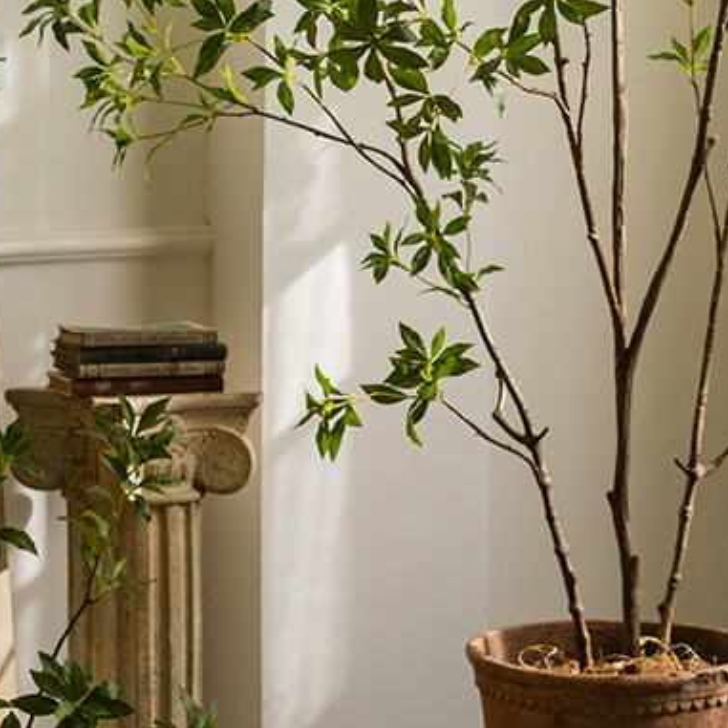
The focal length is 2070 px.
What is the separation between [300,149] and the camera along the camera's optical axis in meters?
3.44

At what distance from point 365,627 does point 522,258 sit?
757 millimetres

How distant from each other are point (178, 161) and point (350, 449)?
57 cm

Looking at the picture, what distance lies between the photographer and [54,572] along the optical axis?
11.3 ft

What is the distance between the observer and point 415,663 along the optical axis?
145 inches

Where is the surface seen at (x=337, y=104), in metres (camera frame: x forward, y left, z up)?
(3.47, 0.05, 0.44)

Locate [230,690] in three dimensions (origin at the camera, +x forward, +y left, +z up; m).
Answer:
(3.56, 0.22, -0.55)

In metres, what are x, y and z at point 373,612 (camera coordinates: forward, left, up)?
(3.62, -0.02, -0.43)

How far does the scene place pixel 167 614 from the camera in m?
3.21

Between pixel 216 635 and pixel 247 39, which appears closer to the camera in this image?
pixel 247 39

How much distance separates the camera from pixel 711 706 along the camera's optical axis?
2927 mm

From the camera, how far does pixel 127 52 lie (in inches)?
121

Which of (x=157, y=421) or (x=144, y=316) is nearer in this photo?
(x=157, y=421)

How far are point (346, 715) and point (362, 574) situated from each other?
242 millimetres

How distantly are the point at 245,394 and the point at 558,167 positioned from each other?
0.96 m

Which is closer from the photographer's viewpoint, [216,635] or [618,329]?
[618,329]

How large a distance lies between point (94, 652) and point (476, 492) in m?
0.80

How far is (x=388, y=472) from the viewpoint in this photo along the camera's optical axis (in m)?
3.60

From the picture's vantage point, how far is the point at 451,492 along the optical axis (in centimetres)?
367

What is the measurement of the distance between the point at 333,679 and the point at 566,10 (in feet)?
4.69

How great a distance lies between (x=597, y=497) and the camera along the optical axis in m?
4.00
